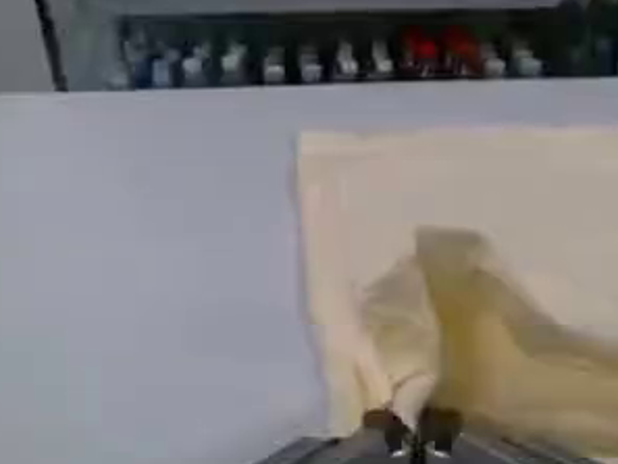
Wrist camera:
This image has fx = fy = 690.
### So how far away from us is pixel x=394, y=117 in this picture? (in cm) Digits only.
50.5

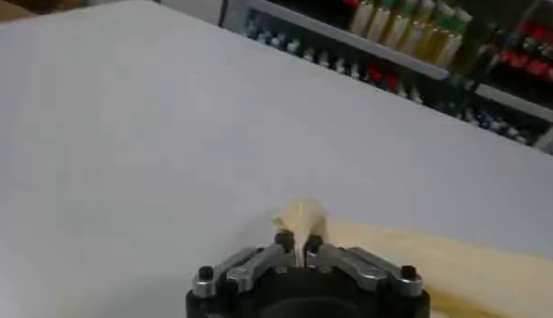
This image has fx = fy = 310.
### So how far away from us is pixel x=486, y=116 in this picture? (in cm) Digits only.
128.0

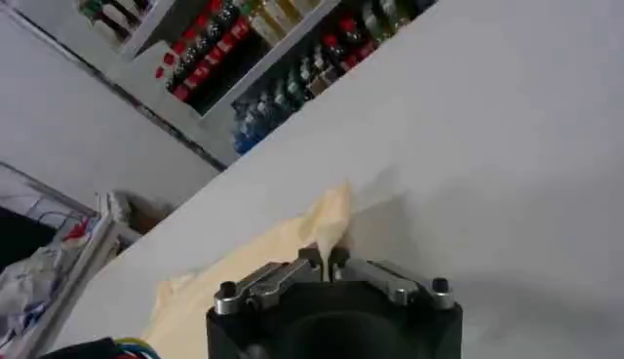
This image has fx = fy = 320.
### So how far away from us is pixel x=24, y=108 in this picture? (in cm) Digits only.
204.9

